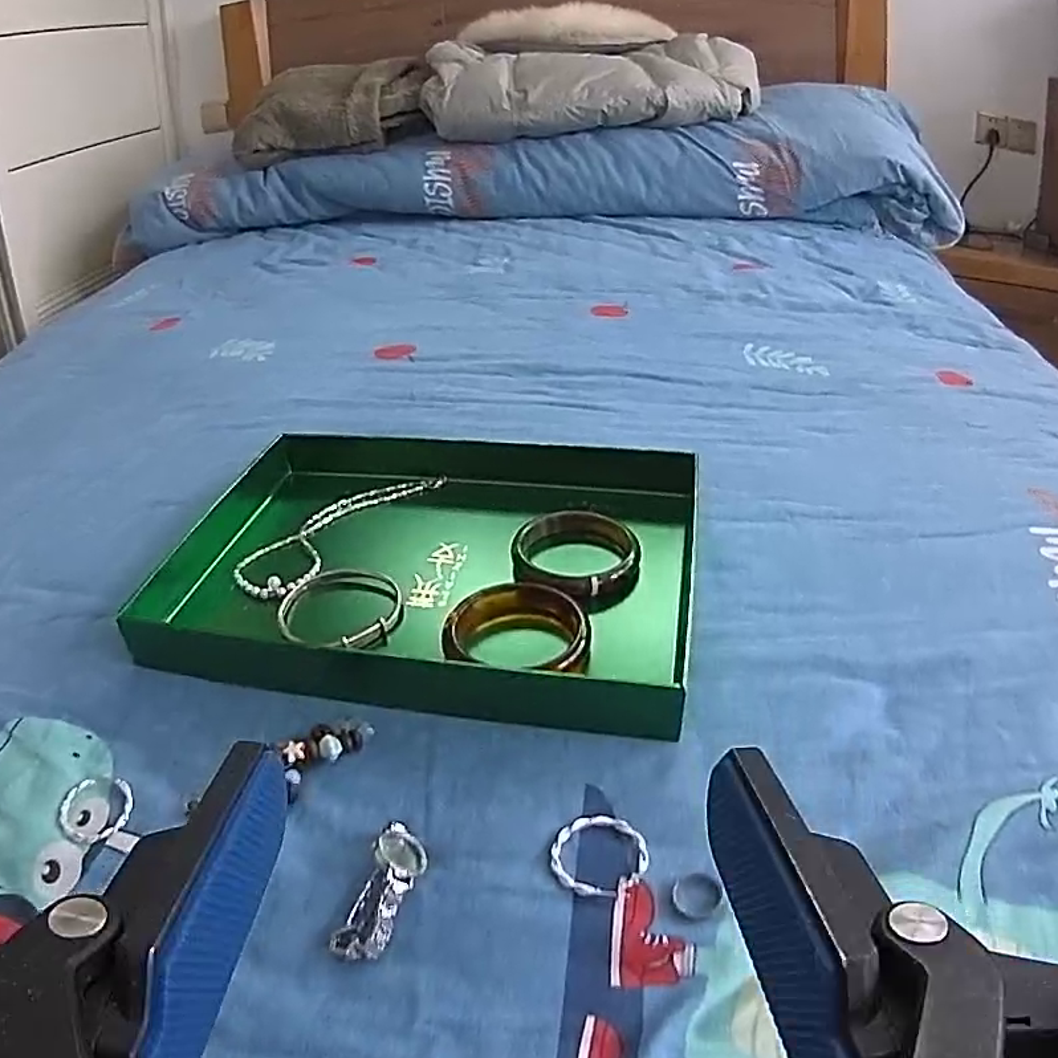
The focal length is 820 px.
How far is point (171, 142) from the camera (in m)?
1.874
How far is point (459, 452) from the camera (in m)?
0.556
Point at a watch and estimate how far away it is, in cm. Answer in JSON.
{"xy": [383, 892], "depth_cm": 30.2}
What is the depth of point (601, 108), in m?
1.250
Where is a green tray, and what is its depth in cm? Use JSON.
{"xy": [399, 692], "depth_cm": 38.3}
